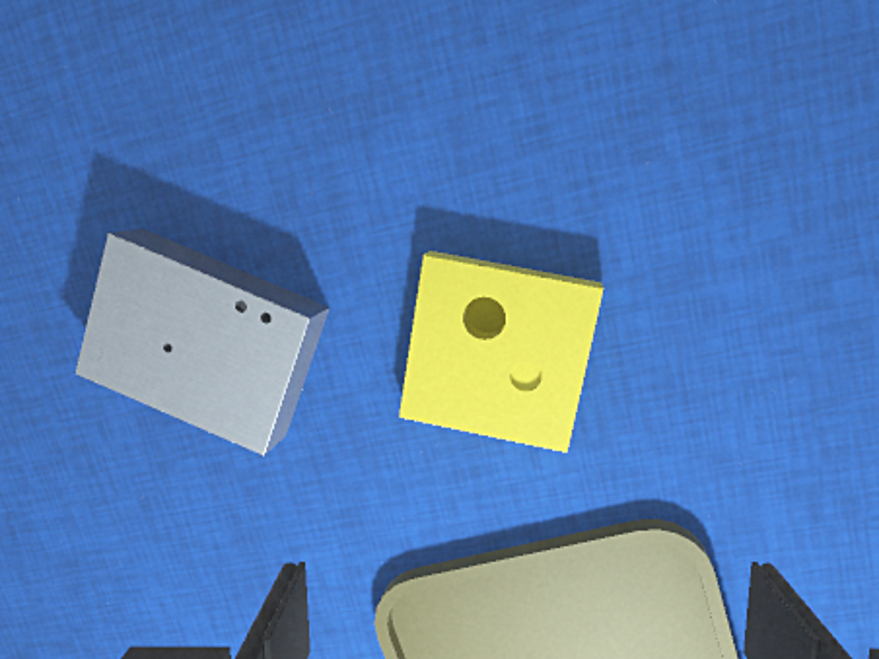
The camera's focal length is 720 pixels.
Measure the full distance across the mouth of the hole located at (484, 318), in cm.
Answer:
2.3
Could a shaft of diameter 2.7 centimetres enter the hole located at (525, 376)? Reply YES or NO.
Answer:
NO
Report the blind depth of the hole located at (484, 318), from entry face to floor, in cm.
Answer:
1.8
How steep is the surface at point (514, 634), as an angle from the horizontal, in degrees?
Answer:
0
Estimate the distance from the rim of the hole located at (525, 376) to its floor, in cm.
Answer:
0.4
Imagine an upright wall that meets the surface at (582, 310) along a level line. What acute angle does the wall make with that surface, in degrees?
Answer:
90
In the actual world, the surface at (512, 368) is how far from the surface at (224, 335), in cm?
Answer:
15.3
